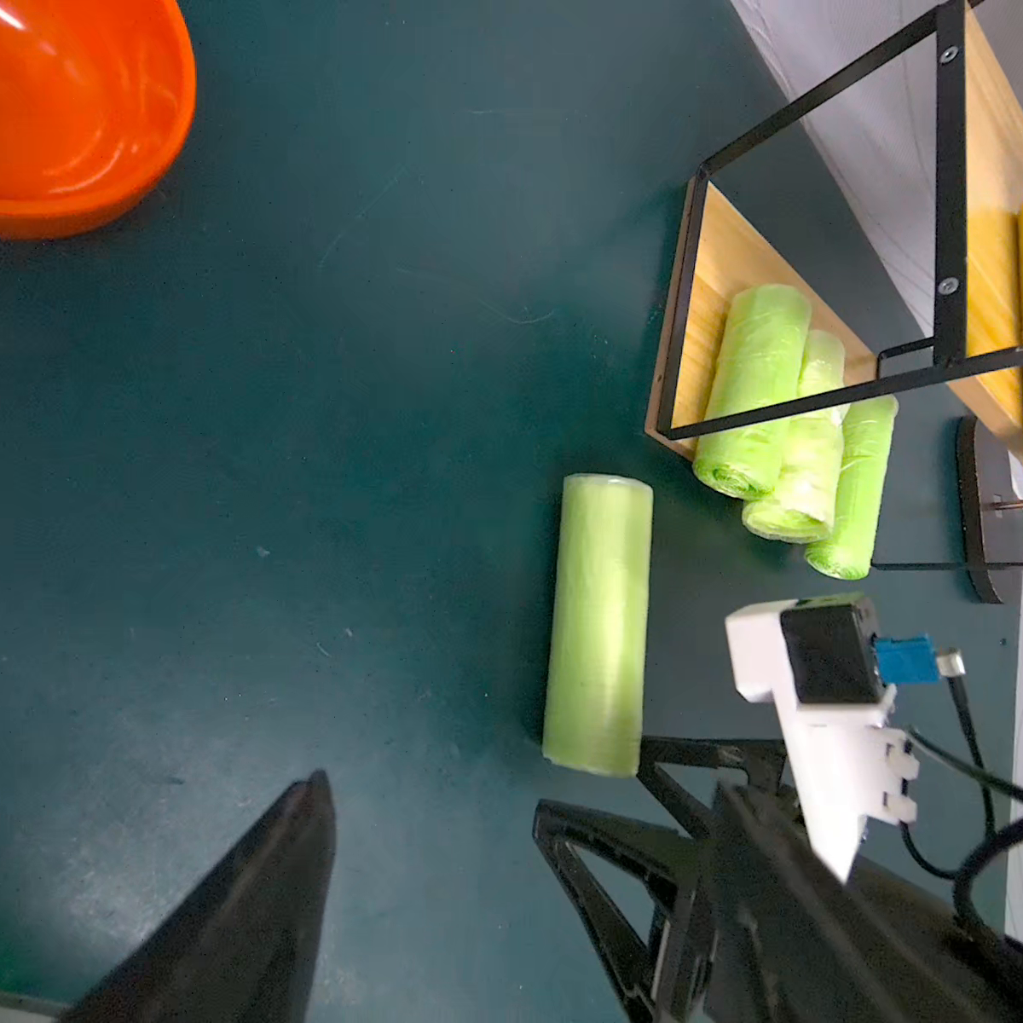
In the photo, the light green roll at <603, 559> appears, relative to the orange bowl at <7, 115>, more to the right.
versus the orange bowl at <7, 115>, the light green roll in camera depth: farther
